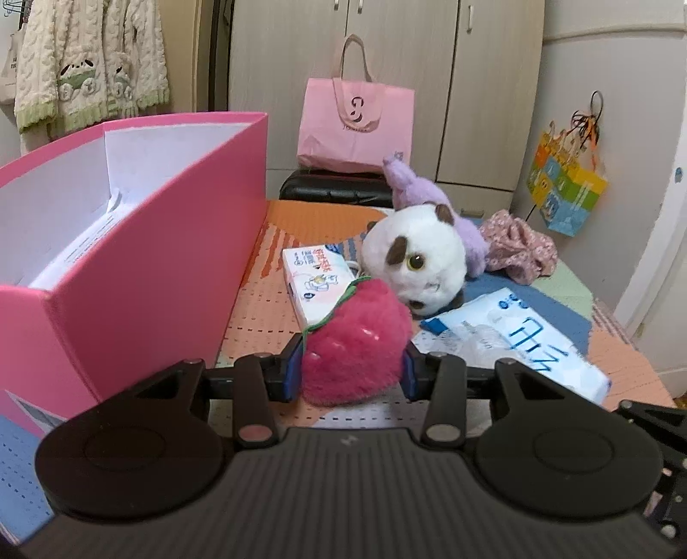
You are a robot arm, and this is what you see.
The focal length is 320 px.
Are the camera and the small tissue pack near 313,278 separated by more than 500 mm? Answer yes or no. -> no
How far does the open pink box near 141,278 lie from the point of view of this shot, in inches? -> 3.3 in
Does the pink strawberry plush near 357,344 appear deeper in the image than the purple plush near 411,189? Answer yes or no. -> no
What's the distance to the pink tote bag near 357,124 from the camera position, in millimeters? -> 835 mm
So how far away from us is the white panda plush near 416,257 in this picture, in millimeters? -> 188 mm
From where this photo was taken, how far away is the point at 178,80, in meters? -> 0.881 m
